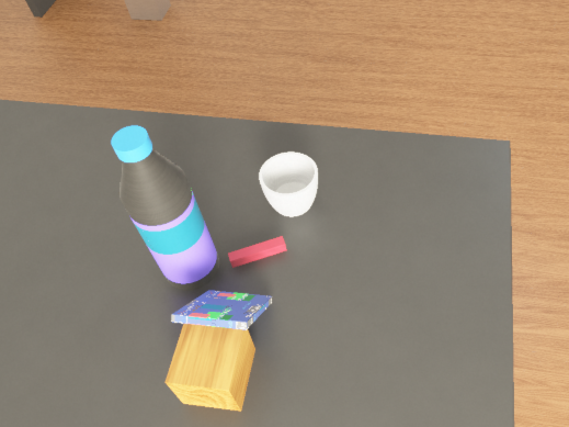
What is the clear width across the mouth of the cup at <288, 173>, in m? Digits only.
0.060
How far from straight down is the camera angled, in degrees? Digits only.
39
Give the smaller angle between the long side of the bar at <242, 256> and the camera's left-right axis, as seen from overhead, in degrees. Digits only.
17
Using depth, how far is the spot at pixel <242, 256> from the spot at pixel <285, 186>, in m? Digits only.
0.112
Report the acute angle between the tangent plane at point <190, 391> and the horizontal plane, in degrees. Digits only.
90
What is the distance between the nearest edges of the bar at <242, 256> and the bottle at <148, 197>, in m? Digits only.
0.012
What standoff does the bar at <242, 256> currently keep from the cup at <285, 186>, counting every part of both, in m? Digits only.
0.032
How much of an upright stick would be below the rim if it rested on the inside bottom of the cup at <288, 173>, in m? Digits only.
0.042
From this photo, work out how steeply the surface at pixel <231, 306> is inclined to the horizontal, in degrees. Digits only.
47
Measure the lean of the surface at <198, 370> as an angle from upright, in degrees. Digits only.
90
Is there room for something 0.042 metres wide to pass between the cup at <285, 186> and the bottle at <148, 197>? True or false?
true
